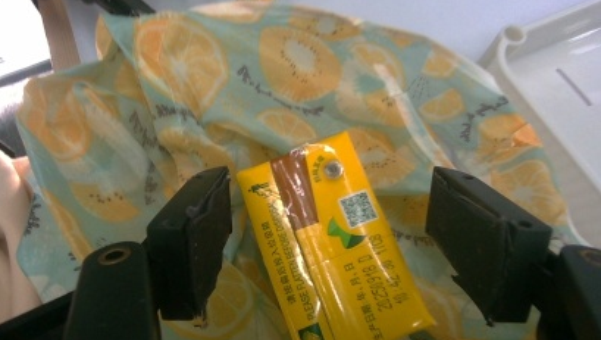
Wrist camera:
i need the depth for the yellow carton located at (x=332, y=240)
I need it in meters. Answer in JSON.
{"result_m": 0.094}
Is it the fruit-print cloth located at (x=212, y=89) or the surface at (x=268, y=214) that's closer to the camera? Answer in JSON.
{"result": "surface at (x=268, y=214)"}
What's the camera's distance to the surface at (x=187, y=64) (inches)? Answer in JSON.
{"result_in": 6.1}
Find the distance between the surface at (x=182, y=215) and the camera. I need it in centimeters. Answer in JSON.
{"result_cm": 7.1}
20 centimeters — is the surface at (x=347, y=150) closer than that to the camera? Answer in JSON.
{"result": true}
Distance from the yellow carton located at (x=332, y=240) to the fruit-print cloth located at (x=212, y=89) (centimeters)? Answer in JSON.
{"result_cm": 9.7}
